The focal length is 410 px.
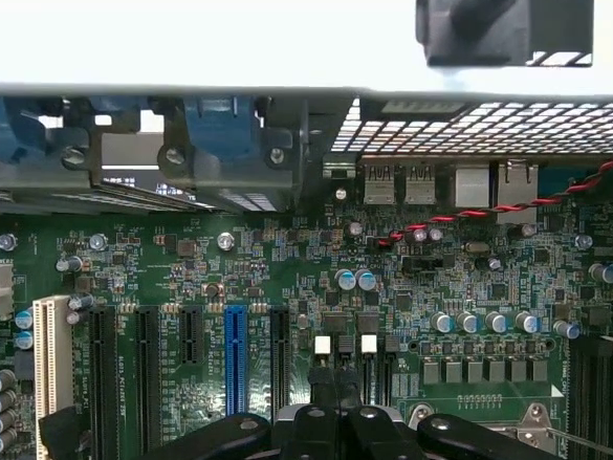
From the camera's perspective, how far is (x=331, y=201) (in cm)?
19.4

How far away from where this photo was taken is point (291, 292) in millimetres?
194

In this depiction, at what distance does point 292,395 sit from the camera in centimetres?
19.2

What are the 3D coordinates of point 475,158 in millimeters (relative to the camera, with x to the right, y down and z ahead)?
(66, -28, 162)

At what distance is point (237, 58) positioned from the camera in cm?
4.3

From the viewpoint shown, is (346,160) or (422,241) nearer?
(346,160)

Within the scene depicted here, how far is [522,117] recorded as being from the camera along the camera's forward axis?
0.360 ft

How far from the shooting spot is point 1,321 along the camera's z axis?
19.0 cm

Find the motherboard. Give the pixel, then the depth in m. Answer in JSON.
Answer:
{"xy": [288, 270], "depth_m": 0.194}

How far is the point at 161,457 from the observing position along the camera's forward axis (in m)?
0.080

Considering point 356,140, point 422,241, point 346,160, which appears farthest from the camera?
point 422,241

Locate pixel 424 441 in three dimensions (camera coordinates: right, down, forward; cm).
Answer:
(2.7, 4.9, 9.3)

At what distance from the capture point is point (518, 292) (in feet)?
0.646

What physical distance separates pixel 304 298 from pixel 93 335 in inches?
3.78

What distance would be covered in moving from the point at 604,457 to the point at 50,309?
26.9cm

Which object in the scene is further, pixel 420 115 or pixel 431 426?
pixel 431 426

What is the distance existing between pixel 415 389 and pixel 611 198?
4.79 inches

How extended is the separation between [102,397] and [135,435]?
2.6 cm
